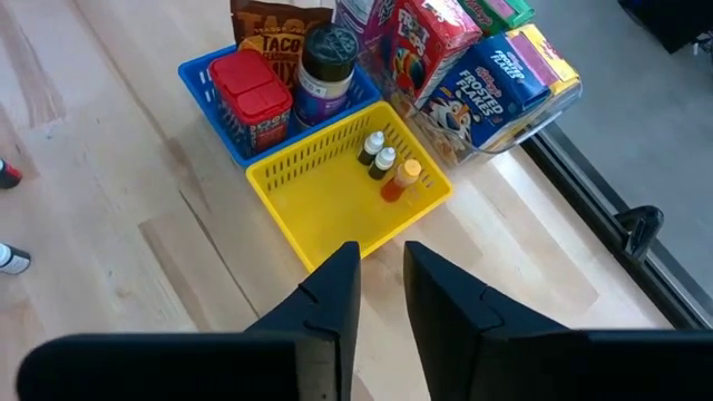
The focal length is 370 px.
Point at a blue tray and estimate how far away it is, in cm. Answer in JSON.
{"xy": [362, 95], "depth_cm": 35.7}
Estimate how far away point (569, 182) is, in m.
0.42
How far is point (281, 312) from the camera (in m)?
0.06
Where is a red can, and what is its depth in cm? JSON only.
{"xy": [256, 96], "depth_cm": 28.8}
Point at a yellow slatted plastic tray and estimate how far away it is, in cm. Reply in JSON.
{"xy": [315, 187], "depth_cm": 36.0}
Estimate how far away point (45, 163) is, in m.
0.31
